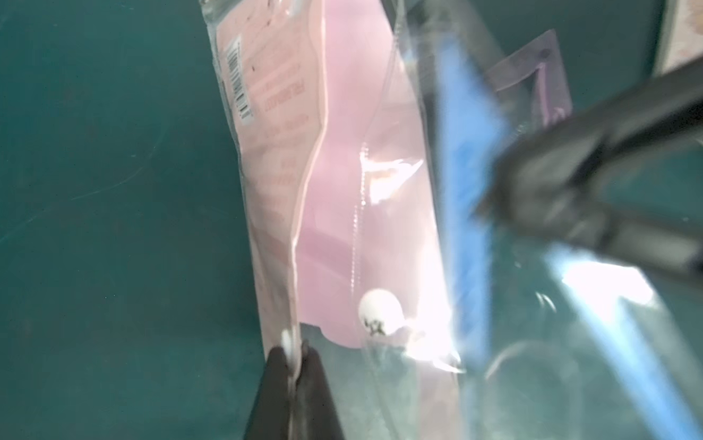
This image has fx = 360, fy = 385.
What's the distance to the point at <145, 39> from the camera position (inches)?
6.7in.
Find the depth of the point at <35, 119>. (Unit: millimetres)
157mm.
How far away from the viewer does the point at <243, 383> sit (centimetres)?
16.7cm.
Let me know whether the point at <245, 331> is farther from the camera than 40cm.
No.
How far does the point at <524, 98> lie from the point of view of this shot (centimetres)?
20.8cm.
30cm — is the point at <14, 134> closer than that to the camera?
Yes.
